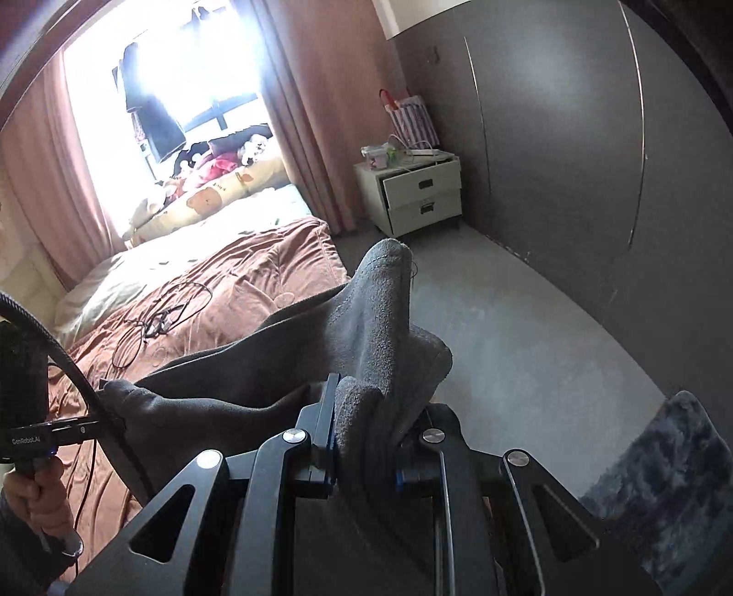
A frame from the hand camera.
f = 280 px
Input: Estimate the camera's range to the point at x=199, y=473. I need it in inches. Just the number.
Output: 2.5
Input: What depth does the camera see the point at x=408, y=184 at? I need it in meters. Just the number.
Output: 1.458
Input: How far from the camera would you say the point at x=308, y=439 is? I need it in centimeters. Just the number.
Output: 8.7
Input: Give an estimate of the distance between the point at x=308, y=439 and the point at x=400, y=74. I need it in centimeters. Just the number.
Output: 205.3
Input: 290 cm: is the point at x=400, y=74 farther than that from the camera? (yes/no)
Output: no
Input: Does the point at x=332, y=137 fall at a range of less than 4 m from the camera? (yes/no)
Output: yes
